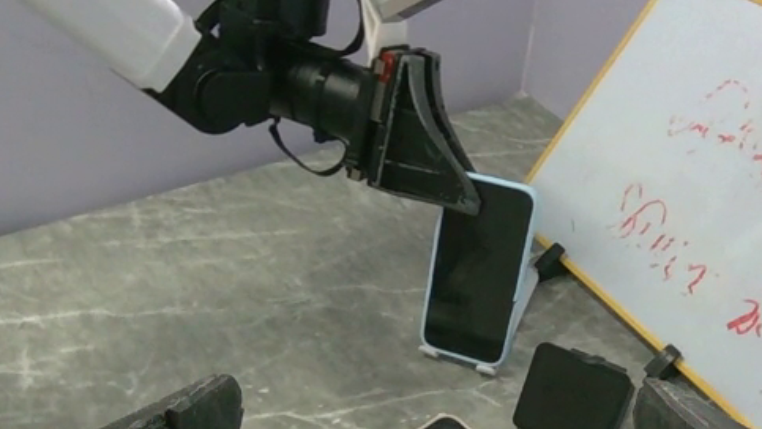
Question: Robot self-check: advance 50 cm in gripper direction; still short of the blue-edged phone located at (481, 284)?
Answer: no

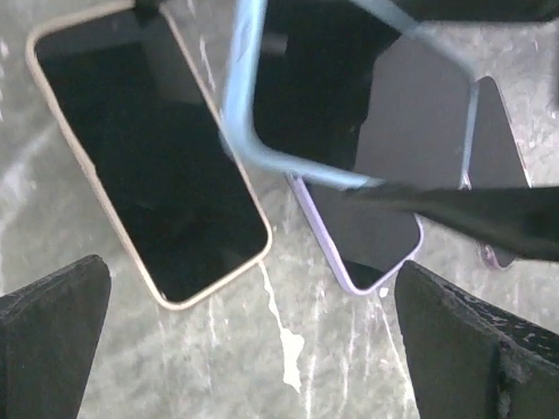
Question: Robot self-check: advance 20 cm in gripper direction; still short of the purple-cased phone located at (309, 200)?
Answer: no

